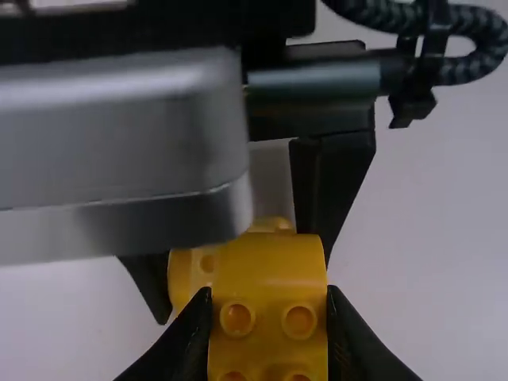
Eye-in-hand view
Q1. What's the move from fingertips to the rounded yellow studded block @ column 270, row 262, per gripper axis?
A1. 0.2 cm to the right, 1.5 cm up, 0.2 cm forward

